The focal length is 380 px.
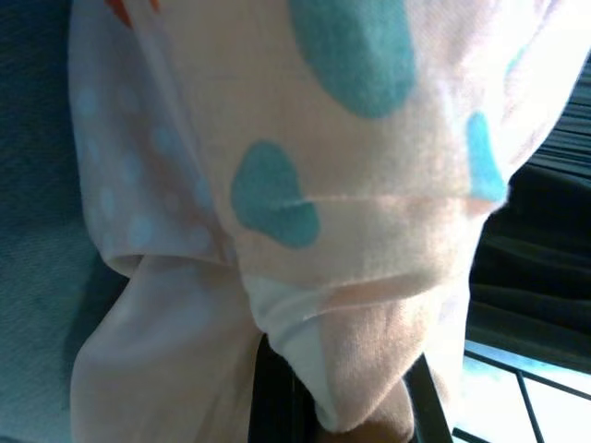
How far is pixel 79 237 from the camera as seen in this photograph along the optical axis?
0.120m

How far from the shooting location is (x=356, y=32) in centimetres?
6.4

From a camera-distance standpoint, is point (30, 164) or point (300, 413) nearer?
point (300, 413)

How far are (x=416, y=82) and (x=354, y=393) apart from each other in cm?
5.4

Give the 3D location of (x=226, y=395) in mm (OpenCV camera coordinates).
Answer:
(-15, 38, 81)

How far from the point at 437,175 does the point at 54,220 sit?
110 mm

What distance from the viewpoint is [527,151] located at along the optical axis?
0.094 metres

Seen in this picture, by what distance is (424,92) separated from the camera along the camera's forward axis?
68mm

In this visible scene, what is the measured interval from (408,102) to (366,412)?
0.175 ft

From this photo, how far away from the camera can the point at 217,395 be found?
0.278 ft

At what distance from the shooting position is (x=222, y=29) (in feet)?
0.236

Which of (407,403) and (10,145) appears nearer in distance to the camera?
(407,403)

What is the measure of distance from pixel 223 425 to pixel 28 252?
3.17 inches

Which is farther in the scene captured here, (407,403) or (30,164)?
(30,164)

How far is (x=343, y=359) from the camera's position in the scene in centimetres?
6.0

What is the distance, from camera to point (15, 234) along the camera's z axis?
11.1cm

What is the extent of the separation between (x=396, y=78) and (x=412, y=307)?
0.041 m

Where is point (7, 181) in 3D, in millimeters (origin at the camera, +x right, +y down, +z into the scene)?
(-79, -10, 102)

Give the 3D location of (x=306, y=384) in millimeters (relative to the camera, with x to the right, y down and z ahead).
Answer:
(2, 26, 59)

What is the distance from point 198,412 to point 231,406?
0.021m

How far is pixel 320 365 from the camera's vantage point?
0.061m
